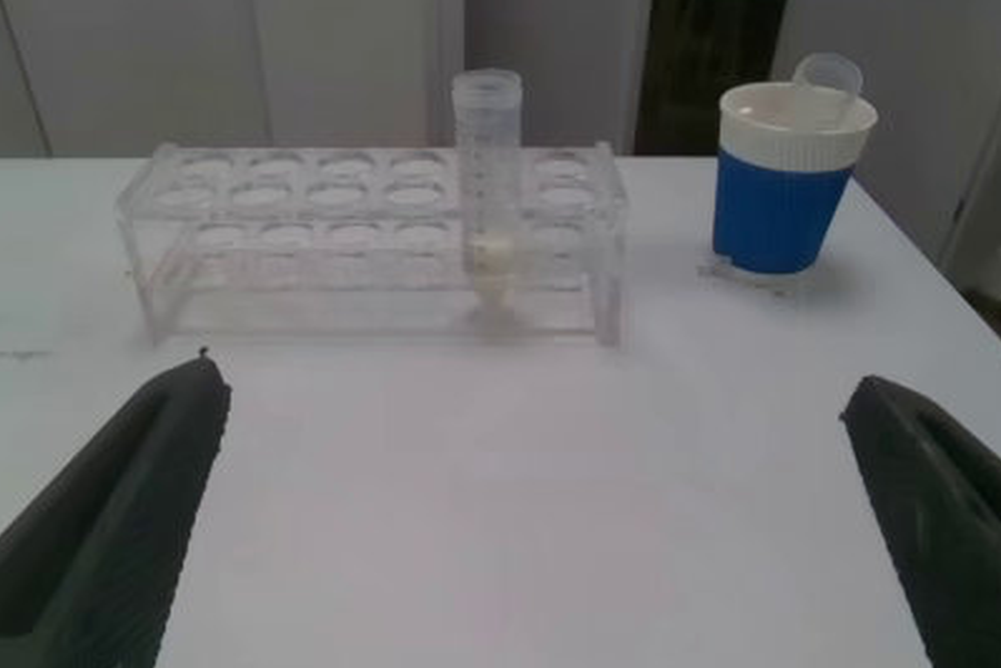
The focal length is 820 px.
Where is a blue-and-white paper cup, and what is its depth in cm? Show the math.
Location: (789, 159)
Edge pixels: (789, 273), (800, 85)
Size in the image = √((800 - 789)² + (273 - 85)²) = 188 px
Physical size ≈ 10.0 cm
Depth = focal length × physical size / size in the image = 820 × 10.0 / 188 = 43.6 cm
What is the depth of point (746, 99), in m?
0.43
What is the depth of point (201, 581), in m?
0.29
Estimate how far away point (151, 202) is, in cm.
38.9
